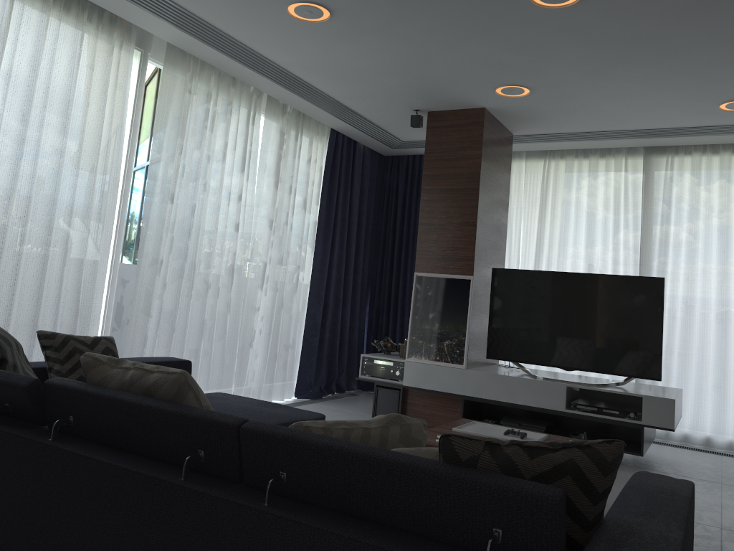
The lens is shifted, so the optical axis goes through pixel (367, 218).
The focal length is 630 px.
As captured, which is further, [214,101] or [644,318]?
[214,101]

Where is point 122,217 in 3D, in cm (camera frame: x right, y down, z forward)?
(-163, -1, 421)

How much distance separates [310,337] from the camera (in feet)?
19.4

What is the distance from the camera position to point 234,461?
1659 millimetres

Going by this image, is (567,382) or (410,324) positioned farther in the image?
(410,324)

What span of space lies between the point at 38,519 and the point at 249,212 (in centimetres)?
341

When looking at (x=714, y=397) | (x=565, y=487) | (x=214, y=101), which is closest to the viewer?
(x=565, y=487)

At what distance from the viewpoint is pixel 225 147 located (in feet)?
15.8

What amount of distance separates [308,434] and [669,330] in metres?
4.80

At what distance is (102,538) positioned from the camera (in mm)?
1722

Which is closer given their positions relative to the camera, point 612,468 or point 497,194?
point 612,468

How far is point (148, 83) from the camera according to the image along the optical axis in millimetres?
4495

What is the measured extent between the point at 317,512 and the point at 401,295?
205 inches

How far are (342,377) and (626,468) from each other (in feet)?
9.55

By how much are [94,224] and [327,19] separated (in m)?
1.92

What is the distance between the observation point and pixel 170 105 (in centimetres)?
441

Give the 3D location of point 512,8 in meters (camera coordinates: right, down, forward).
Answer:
(0.78, -1.12, 3.38)

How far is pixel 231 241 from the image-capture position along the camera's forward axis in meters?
4.94

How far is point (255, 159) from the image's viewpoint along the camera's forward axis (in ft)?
17.0

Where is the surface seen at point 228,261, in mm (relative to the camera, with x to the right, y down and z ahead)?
(-1079, 331, 4927)

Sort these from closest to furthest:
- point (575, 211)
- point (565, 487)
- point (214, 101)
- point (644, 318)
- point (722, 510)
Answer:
point (565, 487)
point (722, 510)
point (644, 318)
point (214, 101)
point (575, 211)

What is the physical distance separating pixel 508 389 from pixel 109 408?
328cm

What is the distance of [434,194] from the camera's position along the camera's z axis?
514 centimetres
